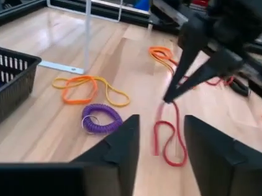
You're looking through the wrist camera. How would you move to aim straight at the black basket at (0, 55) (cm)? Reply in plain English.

Lining up the fingers on the black basket at (0, 55) means moving them 20.0 centimeters to the left and 0.9 centimeters up.

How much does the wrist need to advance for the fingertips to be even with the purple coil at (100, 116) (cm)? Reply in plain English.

Projected onto the approach axis, the distance from the fingertips to the purple coil at (100, 116) comes to 14.7 centimeters.

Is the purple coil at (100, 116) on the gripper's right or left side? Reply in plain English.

To reach the purple coil at (100, 116), the hand has to go left.

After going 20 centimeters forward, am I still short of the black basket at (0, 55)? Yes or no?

no

